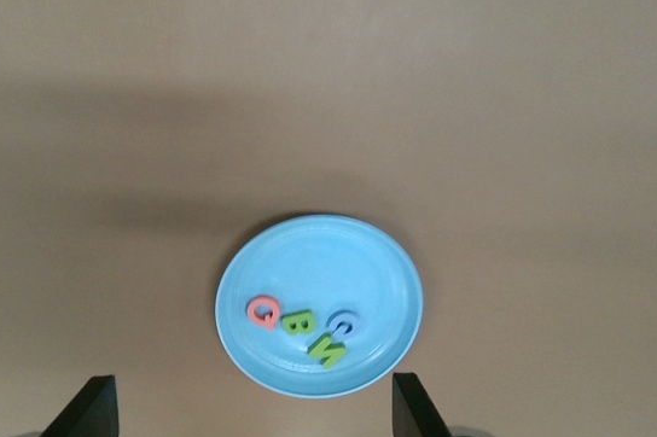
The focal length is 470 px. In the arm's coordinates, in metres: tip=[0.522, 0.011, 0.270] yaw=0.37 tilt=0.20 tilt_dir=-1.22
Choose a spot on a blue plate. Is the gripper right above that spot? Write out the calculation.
Blue plate: pixel (329, 271)
Spot straight below the gripper: (271, 182)
Offset right in the image ≈ 0.054 m
Offset up in the image ≈ -0.090 m
Image right, in the arm's axes = (cos(yaw), sin(yaw)) = (cos(0.37), sin(0.37)) = (0.932, 0.362)
Image up, in the arm's axes = (-sin(yaw), cos(yaw)) = (-0.362, 0.932)
Move = offset right × image right + offset up × image up = 0.054 × (0.932, 0.362) + (-0.090) × (-0.362, 0.932) = (0.083, -0.064) m
Target = tip + move = (0.522, 0.011) + (0.083, -0.064) = (0.605, -0.053) m
Distance to move = √(0.083² + (-0.064)²) = 0.105 m
Lined up (within 0.02 m)? 0.105 ≥ 0.02, so no
